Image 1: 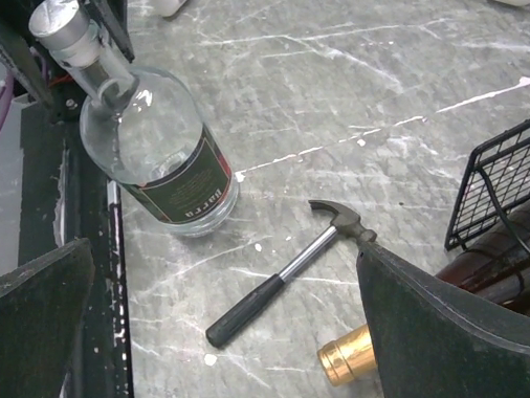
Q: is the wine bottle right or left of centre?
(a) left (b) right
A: (a) left
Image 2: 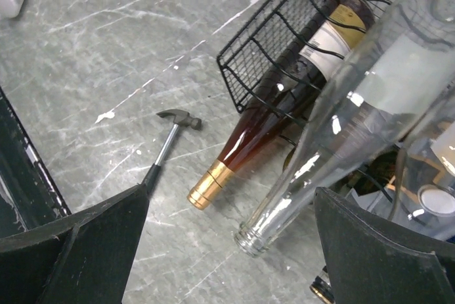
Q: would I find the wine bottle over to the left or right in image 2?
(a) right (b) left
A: (a) right
